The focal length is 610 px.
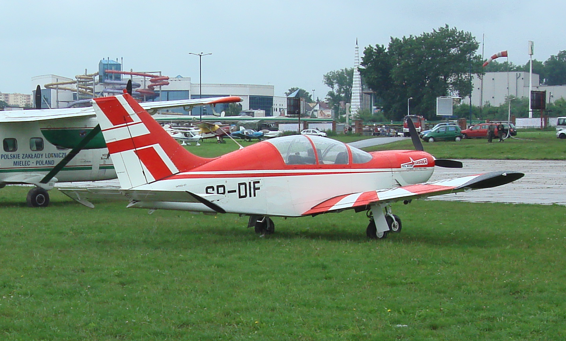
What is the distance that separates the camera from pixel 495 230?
1203cm

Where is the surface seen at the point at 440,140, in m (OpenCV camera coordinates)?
(14.12, -2.69, 54.66)

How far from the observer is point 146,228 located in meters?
12.8

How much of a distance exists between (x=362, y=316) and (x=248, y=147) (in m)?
5.48

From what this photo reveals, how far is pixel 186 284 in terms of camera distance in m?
7.82

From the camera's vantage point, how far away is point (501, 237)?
36.6 feet

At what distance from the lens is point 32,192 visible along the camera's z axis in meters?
17.5

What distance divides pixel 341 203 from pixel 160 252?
3.28m

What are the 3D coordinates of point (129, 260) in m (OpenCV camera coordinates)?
(-2.36, 1.38, 9.35)

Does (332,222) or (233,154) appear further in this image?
(332,222)

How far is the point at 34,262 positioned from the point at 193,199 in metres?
2.60

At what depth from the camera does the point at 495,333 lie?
19.1 ft

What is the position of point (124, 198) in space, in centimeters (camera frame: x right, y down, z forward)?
(-254, 45, 973)

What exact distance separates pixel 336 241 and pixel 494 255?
2.80m

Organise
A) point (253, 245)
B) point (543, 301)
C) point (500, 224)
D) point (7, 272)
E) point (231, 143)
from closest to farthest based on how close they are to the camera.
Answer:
point (543, 301)
point (7, 272)
point (253, 245)
point (500, 224)
point (231, 143)

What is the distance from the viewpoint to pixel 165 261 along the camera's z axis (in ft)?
30.3

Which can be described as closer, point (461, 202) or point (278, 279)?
point (278, 279)

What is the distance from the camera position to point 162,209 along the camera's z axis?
10.3 metres

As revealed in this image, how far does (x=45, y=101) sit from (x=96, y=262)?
1801 cm

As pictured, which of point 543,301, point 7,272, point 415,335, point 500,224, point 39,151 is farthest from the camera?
point 39,151

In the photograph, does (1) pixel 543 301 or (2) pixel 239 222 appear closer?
(1) pixel 543 301

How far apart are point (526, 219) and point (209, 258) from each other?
7.66 m

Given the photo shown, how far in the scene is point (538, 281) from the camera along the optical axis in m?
7.71
